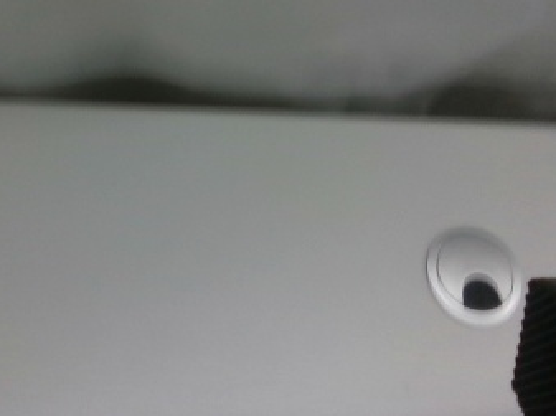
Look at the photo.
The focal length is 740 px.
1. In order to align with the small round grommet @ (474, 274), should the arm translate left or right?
right
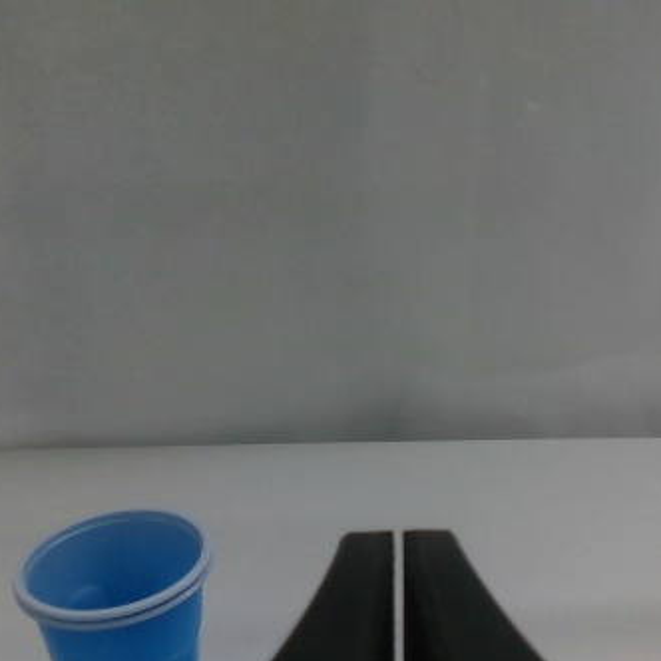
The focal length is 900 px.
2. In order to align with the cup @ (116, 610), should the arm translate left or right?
left
